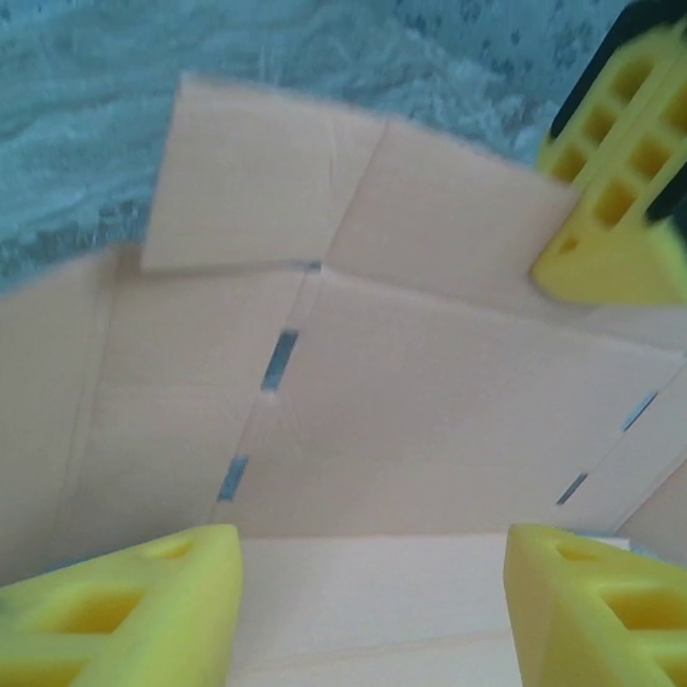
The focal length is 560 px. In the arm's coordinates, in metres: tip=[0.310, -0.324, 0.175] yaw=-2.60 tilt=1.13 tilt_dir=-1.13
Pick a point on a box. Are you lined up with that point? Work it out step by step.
Box: at (444, 415)
Where the gripper would land if it went straight down: (299, 674)
Offset right in the picture: about 0.034 m
Offset up in the picture: about 0.062 m
Picture right, in the arm's axes = (cos(yaw), sin(yaw)) = (cos(-2.60), sin(-2.60)) = (-0.857, -0.516)
Picture up, in the arm's axes = (-sin(yaw), cos(yaw)) = (0.516, -0.857)
Move = offset right * picture right + offset up * picture up = 0.034 * (-0.857, -0.516) + 0.062 * (0.516, -0.857) = (0.003, -0.071) m
Goal = tip + move = (0.310, -0.324) + (0.003, -0.071) = (0.313, -0.395) m
Length of the move = sqrt(0.003^2 + (-0.071)^2) = 0.071 m
Lined up (within 0.02 m)? 0.071 >= 0.02, so no
